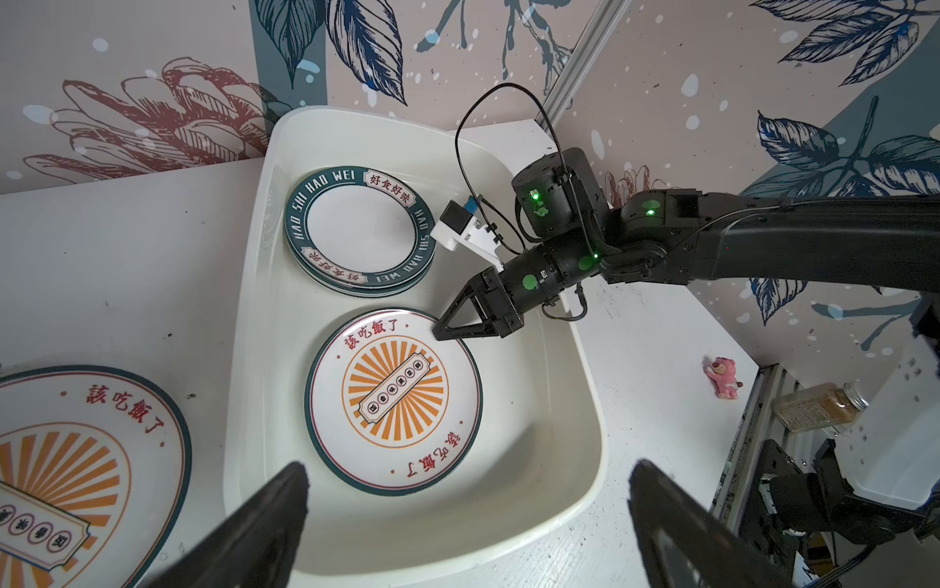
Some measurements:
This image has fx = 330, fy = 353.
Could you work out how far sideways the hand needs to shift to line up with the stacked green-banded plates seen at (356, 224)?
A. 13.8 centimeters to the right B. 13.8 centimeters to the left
B.
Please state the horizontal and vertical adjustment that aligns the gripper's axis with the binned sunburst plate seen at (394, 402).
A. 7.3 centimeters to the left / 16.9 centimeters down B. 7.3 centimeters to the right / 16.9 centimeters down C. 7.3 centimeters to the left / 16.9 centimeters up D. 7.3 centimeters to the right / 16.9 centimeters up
A.
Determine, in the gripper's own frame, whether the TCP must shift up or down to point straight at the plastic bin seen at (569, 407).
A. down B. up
A.
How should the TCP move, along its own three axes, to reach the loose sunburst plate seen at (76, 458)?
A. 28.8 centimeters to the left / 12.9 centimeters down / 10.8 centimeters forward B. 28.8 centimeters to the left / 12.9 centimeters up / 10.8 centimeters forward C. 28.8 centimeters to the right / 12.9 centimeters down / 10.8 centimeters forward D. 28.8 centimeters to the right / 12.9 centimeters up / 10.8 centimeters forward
A.
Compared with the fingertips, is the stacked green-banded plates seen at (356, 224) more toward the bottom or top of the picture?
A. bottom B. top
B.
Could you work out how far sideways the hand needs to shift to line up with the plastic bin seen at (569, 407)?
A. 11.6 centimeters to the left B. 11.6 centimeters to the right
B.
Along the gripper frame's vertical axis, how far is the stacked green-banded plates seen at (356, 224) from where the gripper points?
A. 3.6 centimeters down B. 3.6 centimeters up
A.
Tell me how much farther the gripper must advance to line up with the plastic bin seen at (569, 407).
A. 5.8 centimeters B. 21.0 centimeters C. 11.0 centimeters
B.
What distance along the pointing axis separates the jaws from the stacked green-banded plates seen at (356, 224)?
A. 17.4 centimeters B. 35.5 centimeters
B.
